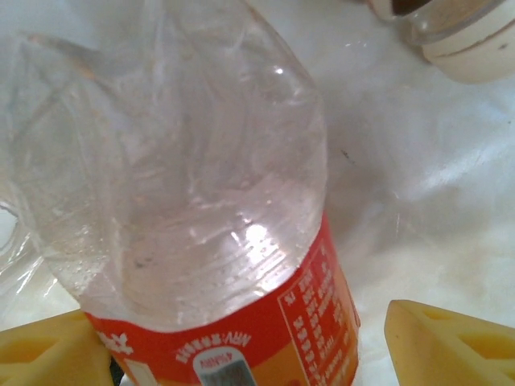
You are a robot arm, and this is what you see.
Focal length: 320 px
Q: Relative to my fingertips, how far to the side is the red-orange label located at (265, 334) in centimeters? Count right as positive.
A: 0.1
